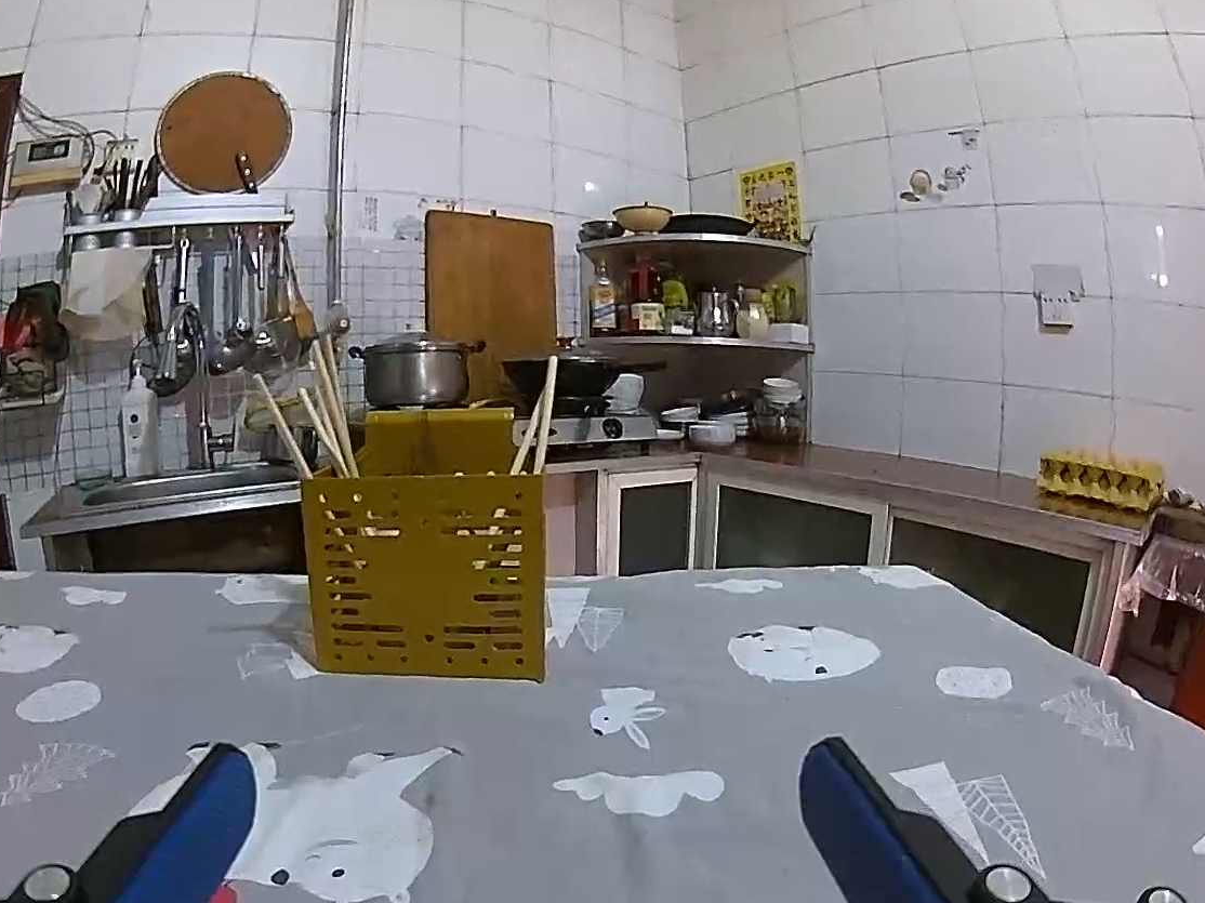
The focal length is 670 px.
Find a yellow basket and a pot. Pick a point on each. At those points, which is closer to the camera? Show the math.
Yellow basket: at (427, 573), depth ≈ 40.5 cm
Pot: at (410, 368), depth ≈ 142.2 cm
Comparison: 40.5 < 142.2
Closer: yellow basket
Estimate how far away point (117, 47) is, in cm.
113.5
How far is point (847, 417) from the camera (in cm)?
185.2
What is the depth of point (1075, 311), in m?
1.159
